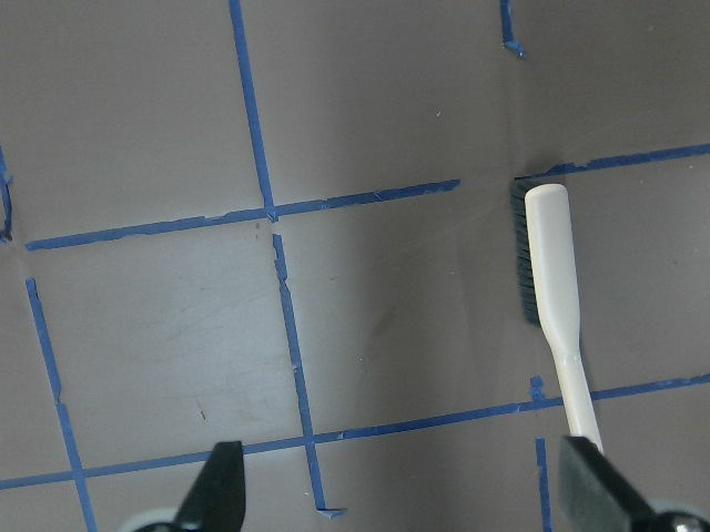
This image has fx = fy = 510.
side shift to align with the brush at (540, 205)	Right 0.148m.
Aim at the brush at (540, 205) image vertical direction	Up.
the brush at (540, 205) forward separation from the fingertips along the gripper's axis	0.310m.
